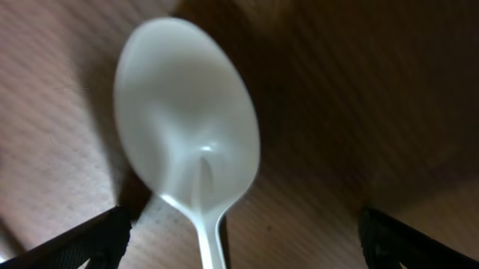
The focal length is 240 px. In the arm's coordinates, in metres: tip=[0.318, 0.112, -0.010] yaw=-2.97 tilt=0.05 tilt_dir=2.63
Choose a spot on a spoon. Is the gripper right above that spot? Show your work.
Spoon: pixel (187, 123)
Where the gripper would land: (239, 216)
Offset right in the picture ≈ -0.016 m
Offset up in the picture ≈ 0.043 m
Picture right, in the arm's axes = (cos(yaw), sin(yaw)) = (cos(-2.97), sin(-2.97)) = (-0.985, -0.171)
Picture up, in the arm's axes = (-sin(yaw), cos(yaw)) = (0.171, -0.985)
Move = offset right × picture right + offset up × picture up = -0.016 × (-0.985, -0.171) + 0.043 × (0.171, -0.985) = (0.023, -0.040) m
New position = tip + move = (0.318, 0.112) + (0.023, -0.040) = (0.341, 0.072) m
Distance to move = √(0.023² + (-0.040)²) = 0.046 m
Lined up (within 0.02 m)? 0.046 ≥ 0.02, so no
